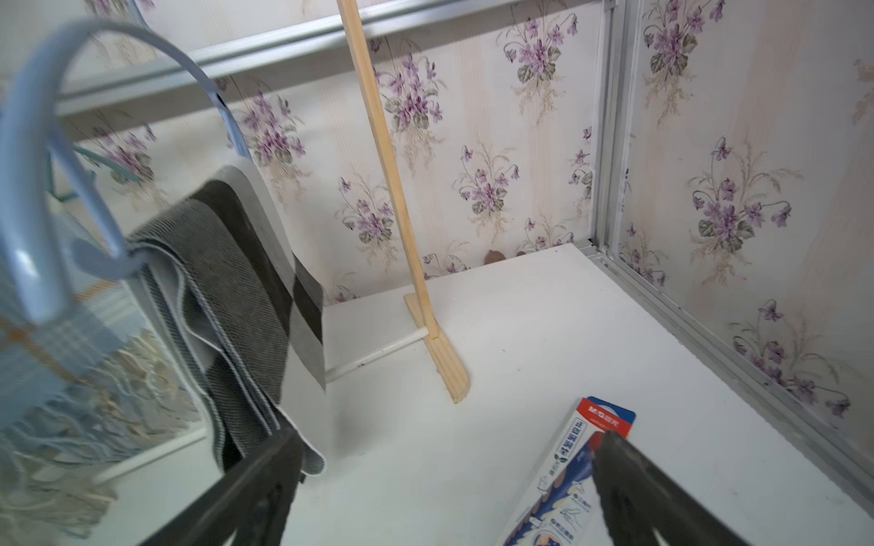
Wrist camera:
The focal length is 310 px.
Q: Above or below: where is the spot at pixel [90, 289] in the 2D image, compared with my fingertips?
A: The spot at pixel [90, 289] appears above the fingertips in the 2D image.
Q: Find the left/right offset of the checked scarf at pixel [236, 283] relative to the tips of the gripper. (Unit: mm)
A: Looks like 150 millimeters to the left.
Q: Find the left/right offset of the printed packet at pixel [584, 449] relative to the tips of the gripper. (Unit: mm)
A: Looks like 133 millimeters to the right.
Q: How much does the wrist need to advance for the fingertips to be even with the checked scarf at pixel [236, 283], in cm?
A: Looks like 13.2 centimeters.
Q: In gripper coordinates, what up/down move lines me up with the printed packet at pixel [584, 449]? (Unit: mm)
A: Go 177 millimeters down.
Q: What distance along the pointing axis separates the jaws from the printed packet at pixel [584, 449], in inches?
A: About 4.9 inches, forward only.
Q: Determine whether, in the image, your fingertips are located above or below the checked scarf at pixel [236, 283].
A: In the image, the fingertips are below the checked scarf at pixel [236, 283].
